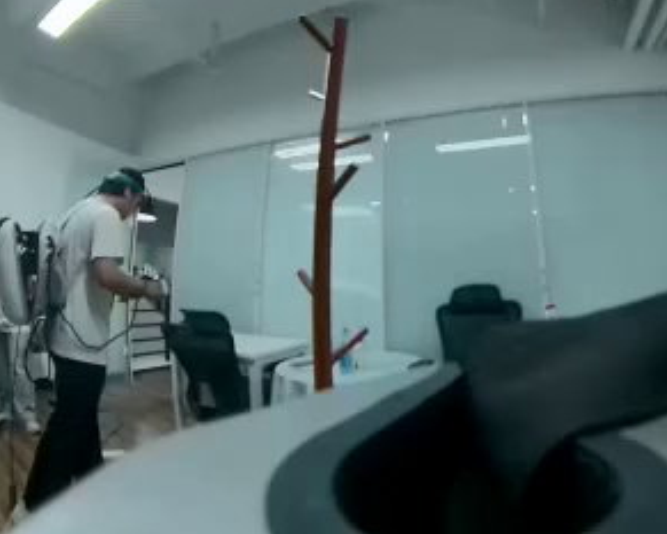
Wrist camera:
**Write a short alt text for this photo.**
A brown wooden coat rack stands in an office while a person wearing headgear and a backpack works to the left.

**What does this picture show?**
It shows an office-like room with frosted glass panels, white tables, dark chairs, a tall brown post with pegs, and a person in a white T-shirt looking down at something in their hands, with a blurry grey and black object close to the camera.

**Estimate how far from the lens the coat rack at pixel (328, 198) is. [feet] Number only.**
2.1

